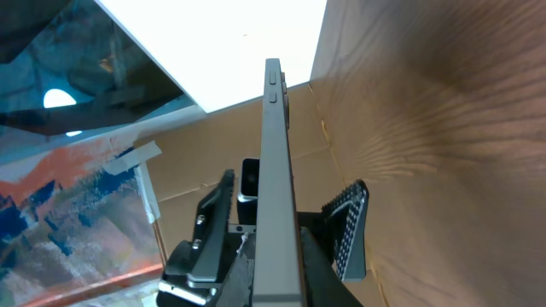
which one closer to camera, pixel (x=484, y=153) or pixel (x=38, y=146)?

pixel (x=484, y=153)

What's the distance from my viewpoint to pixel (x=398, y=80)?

35.3 cm

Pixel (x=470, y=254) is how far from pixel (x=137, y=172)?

84.7 cm

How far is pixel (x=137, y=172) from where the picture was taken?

86.2 cm

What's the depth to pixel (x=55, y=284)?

82.8 cm

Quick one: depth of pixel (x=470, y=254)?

31.7 cm

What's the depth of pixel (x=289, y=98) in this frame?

88.1 cm

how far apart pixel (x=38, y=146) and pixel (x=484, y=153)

113.7 cm

